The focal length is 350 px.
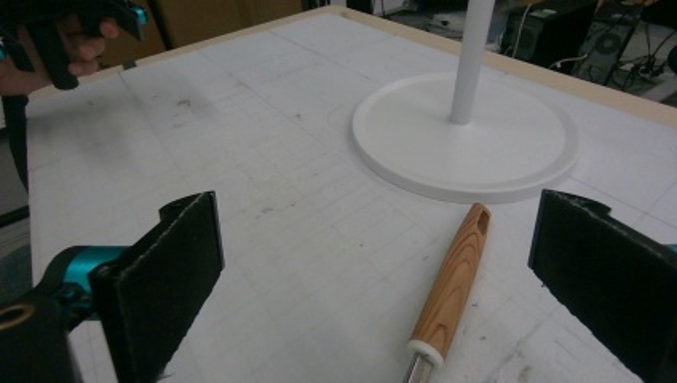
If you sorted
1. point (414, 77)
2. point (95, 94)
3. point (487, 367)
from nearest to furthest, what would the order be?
point (487, 367), point (414, 77), point (95, 94)

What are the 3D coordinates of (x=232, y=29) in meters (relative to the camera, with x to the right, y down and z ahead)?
(-0.534, -0.817, 1.746)

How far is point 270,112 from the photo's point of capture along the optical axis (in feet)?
1.285

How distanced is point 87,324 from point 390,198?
0.713 feet

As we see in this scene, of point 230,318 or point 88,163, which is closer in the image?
point 230,318

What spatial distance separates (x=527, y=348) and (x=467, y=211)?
102 millimetres

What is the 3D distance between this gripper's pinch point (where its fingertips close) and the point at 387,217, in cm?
14.6

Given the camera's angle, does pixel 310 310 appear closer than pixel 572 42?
Yes

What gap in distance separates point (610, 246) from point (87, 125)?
493 millimetres

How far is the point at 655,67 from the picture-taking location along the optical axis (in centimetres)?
167.7

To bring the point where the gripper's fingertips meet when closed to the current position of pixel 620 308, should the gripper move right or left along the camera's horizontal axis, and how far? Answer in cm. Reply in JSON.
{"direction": "right", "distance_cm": 4.7}

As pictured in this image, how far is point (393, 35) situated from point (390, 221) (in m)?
0.398

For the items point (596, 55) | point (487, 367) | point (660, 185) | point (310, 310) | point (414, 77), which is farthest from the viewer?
point (596, 55)

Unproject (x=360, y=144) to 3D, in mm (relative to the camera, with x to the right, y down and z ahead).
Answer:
(20, -42, 310)

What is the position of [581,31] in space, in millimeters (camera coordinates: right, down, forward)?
(1065, -699, 1503)

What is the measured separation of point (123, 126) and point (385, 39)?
385 millimetres

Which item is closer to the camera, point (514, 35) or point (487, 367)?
point (487, 367)

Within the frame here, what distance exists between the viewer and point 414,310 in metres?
0.200

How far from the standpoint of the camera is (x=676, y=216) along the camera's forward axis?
0.791 ft

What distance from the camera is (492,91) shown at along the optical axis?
1.200ft

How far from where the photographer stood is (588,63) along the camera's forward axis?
4.766 feet

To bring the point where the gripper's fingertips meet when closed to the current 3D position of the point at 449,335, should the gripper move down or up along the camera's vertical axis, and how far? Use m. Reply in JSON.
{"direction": "down", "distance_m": 0.066}

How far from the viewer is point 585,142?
0.311m

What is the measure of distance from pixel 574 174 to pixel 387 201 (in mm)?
156

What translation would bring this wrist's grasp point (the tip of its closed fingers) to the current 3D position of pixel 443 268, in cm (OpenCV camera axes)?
(5.1, 3.8, 8.6)

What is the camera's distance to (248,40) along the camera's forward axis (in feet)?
1.910

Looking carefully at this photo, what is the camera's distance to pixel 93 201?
30.0cm
